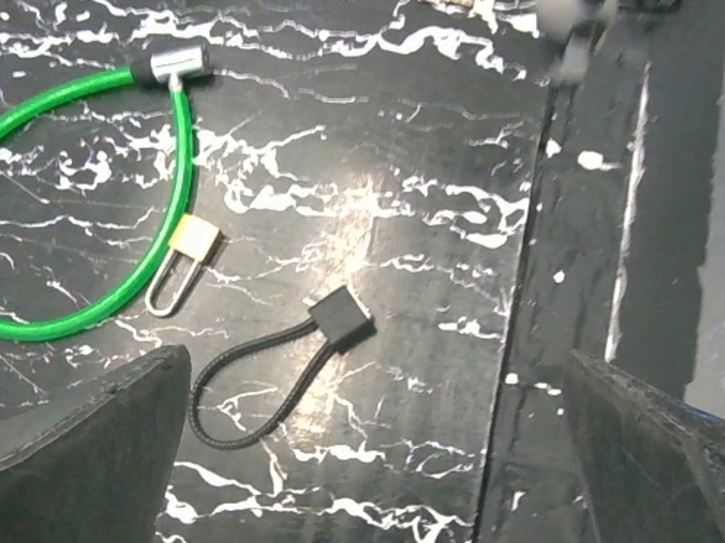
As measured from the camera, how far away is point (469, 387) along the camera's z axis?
0.41 meters

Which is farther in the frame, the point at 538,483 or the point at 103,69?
the point at 103,69

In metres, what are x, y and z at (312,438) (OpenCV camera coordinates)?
(-0.032, 0.110, 0.414)

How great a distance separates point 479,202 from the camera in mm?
448

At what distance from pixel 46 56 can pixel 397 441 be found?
0.41 metres

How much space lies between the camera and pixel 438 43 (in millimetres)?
487

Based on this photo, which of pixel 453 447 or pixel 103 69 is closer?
pixel 453 447

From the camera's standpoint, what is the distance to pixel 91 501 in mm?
101

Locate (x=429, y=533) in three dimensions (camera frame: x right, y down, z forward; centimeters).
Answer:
(4.3, 16.4, 39.1)

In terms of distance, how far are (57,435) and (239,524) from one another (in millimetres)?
343

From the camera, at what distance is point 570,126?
1.510 feet

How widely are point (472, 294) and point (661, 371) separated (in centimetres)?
13.2

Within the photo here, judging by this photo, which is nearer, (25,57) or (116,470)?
(116,470)

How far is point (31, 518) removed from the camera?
0.277 ft

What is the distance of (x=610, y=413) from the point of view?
117 mm

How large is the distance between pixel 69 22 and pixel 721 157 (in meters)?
0.51

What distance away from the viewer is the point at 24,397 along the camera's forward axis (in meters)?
0.44

